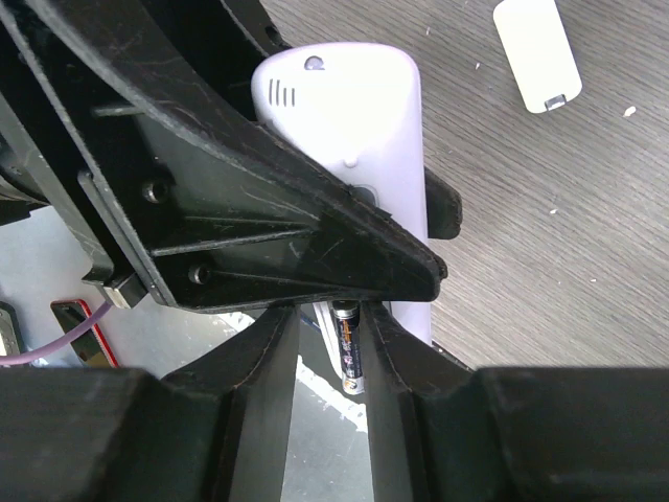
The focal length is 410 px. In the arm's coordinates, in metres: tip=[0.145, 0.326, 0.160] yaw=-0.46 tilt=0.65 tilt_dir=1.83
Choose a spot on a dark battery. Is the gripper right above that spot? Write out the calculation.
Dark battery: pixel (345, 309)
Spot straight below the gripper: (328, 300)
Gap right in the image ~ 0.010 m
Gap up in the image ~ 0.002 m
Image right, in the arm's axes = (cos(yaw), sin(yaw)) = (cos(-0.46), sin(-0.46)) = (0.896, -0.444)
Image up, in the arm's axes = (-sin(yaw), cos(yaw)) = (0.444, 0.896)
Move = gap right * image right + gap up * image up = 0.010 * (0.896, -0.444) + 0.002 * (0.444, 0.896) = (0.010, -0.003) m
New position = tip + move = (0.145, 0.326) + (0.010, -0.003) = (0.155, 0.323) m
Length of the move = sqrt(0.010**2 + (-0.003)**2) = 0.010 m
Lined up (within 0.02 m)? 0.010 < 0.02, so yes
